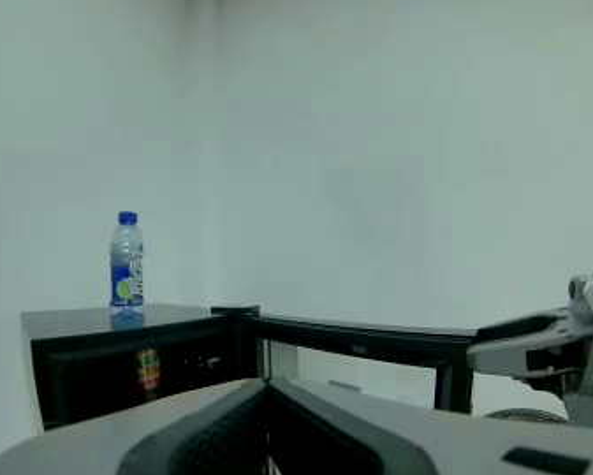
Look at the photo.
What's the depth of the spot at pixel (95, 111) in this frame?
About 63.6 cm.
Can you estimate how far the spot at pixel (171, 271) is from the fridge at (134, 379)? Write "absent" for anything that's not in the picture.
My estimate is 48.5 cm.
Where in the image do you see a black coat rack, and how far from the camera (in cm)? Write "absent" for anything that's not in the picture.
absent
